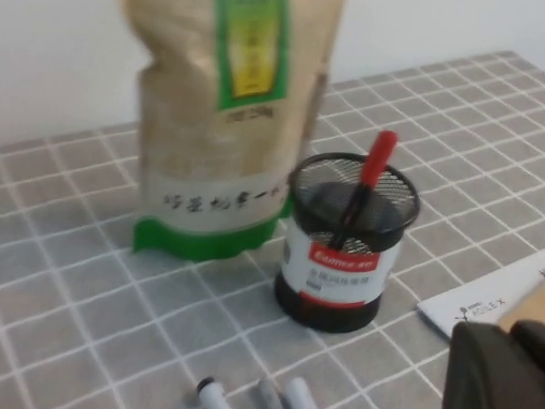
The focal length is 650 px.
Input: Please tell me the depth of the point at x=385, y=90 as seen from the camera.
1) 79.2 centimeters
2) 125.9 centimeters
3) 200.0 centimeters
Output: 1
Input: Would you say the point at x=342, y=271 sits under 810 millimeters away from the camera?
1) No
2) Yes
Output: 2
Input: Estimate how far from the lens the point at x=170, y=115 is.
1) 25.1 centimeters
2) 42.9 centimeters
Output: 2
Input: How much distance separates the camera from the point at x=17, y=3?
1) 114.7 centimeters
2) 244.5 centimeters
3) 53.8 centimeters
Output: 3
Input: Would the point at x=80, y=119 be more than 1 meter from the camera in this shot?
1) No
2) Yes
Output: 1
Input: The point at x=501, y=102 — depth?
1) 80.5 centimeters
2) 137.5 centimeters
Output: 1
